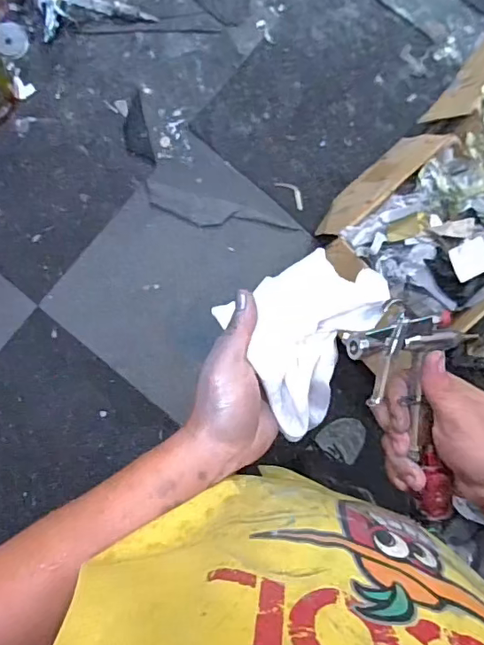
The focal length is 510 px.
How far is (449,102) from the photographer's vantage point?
1273 mm

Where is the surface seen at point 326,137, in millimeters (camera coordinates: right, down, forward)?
(219, -486, 1440)

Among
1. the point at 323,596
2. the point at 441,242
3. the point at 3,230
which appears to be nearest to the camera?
the point at 323,596

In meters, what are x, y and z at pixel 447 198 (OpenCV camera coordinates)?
(0.452, -0.270, 1.216)

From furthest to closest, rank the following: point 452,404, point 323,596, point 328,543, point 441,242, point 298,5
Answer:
point 298,5, point 441,242, point 452,404, point 328,543, point 323,596

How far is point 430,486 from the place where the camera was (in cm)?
42.5

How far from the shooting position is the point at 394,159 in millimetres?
1306

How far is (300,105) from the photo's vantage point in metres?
1.446

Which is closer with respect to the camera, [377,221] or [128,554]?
[128,554]

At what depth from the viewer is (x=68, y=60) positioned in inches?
54.36

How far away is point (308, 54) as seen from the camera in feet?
4.792

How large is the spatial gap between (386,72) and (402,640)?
1506 millimetres

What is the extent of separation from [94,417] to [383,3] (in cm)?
135.9

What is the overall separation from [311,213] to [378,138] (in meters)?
0.294

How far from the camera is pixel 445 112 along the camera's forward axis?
1.276m

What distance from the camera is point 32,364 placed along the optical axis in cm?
131.2

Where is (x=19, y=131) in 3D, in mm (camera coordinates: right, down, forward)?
(-606, -509, 1368)

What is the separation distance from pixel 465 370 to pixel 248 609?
3.916ft

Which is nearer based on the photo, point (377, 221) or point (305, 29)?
point (377, 221)

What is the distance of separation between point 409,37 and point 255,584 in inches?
61.89

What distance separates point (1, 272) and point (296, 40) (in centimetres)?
101.2

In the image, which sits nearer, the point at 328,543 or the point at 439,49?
the point at 328,543

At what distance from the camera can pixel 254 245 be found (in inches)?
52.46
